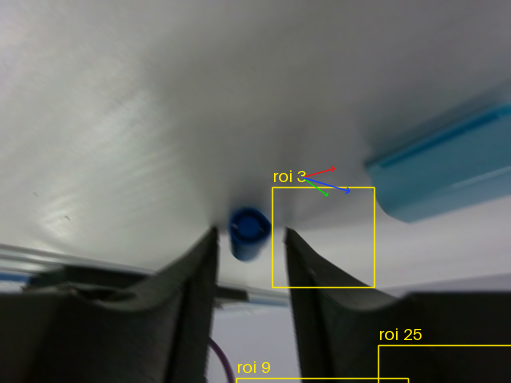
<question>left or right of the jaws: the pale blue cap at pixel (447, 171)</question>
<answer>Looks like right.</answer>
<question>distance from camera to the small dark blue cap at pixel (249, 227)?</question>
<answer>Maybe 126 mm.</answer>
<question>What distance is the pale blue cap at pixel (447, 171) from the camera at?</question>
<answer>It's 76 mm away.</answer>
